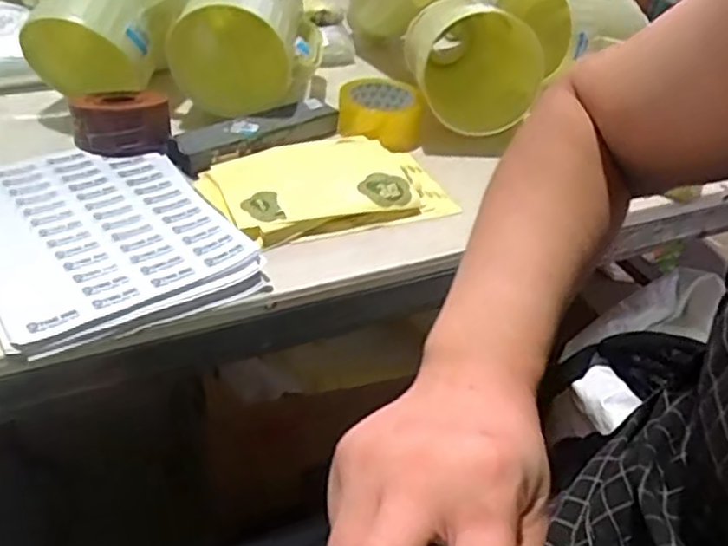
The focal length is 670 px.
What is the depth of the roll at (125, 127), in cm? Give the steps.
Opposite edges: (74, 130), (170, 121)
Real size: about 10.2 cm
Size in the image = sqrt((170 - 74)^2 + (130 - 121)^2) = 96 px
Distance from the camera = focal length * real size / size in the image = 670 * 10.2 / 96 = 71.2 cm
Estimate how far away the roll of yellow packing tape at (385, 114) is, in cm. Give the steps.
Opposite edges: (338, 114), (422, 114)
Real size: about 10.0 cm
Size in the image = 422 - 338 = 84 px
Distance from the camera = focal length * real size / size in the image = 670 * 10.0 / 84 = 79.8 cm
